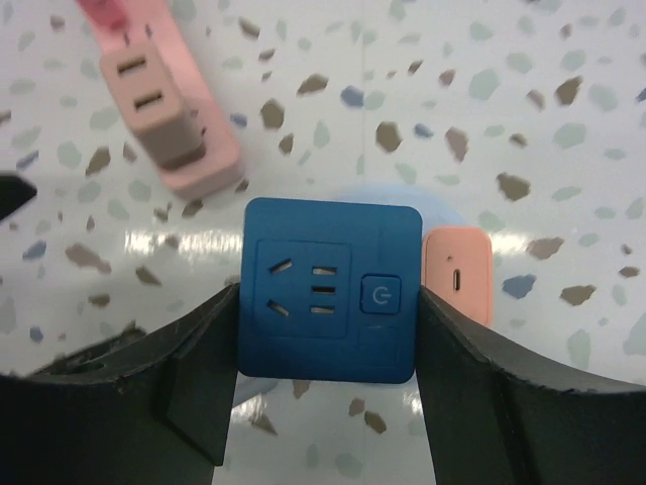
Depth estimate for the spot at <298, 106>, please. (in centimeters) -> 24.0
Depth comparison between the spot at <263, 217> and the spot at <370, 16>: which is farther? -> spot at <370, 16>
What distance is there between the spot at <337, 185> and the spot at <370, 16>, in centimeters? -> 11.1
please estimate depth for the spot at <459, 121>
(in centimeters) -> 23.5
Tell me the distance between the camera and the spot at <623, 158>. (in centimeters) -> 22.7
